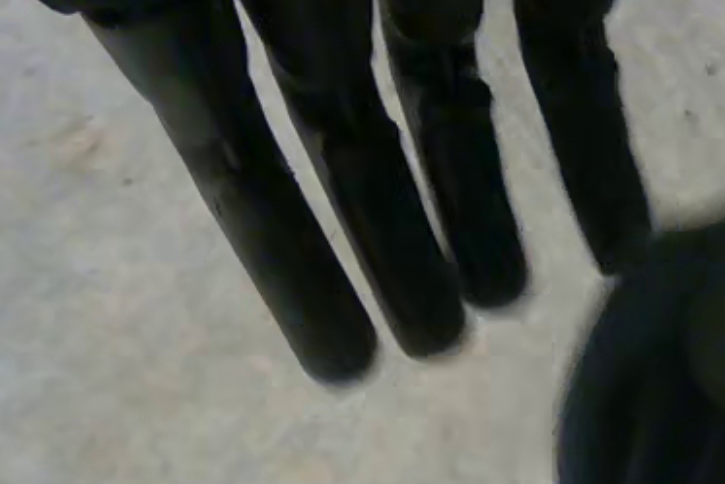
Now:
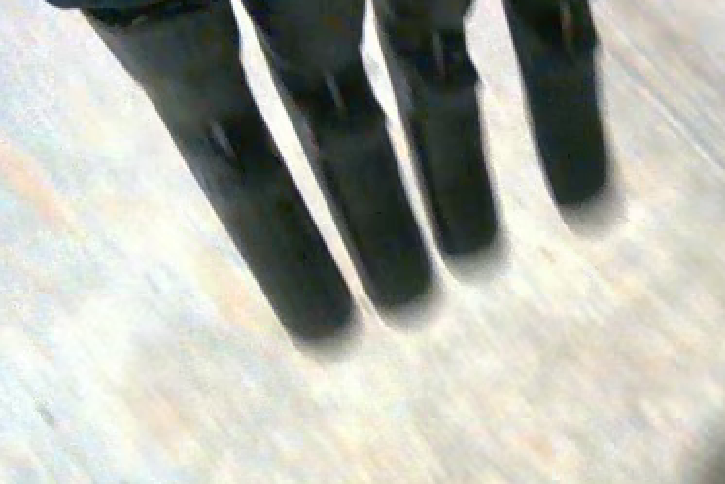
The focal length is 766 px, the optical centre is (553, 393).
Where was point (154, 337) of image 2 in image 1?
out of view
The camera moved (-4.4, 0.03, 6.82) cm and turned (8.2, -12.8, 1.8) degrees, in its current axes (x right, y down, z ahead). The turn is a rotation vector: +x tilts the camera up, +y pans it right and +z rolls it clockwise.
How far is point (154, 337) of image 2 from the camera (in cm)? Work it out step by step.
Same point in image 1: out of view, so can't triangulate
Depth ~ 49.6 cm
